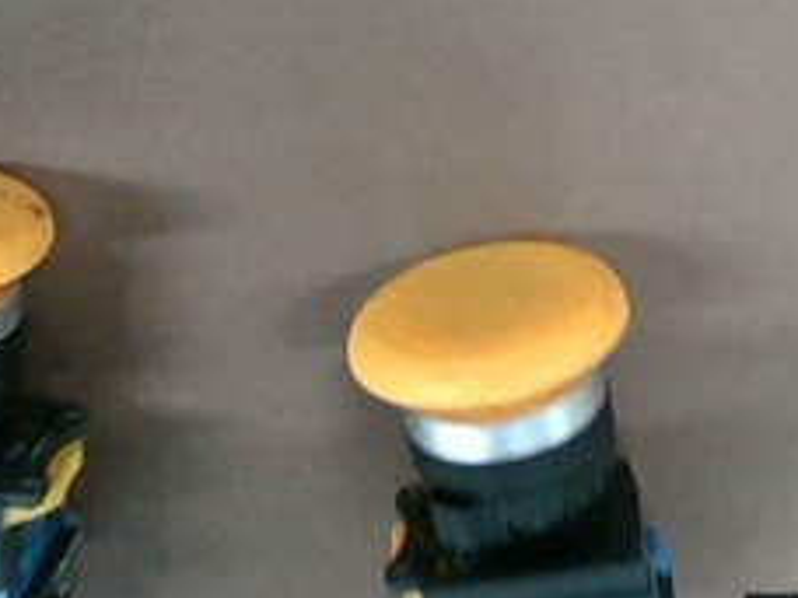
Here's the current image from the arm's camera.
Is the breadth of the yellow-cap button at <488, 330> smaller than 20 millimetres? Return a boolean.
False
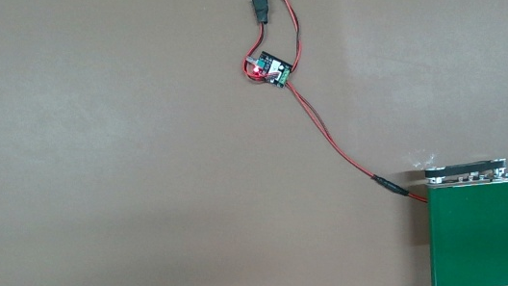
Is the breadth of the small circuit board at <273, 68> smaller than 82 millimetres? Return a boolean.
True
